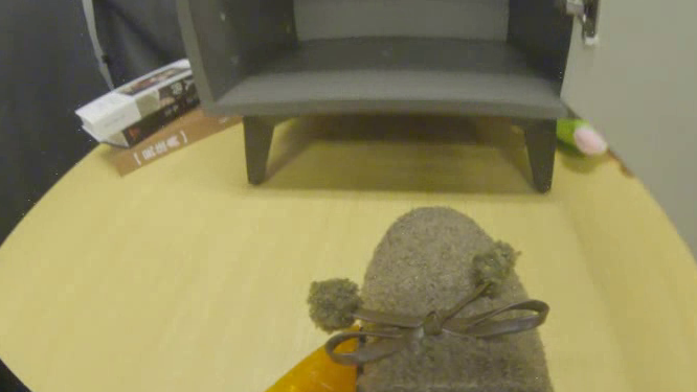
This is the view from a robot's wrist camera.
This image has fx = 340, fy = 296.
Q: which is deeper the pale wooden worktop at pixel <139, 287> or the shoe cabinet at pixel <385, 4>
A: The shoe cabinet
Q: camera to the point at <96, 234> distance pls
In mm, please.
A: ~346 mm
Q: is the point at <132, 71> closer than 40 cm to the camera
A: No
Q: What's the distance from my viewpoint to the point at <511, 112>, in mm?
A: ~285 mm
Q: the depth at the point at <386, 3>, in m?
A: ~0.44 m
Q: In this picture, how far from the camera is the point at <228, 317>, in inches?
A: ~10 in
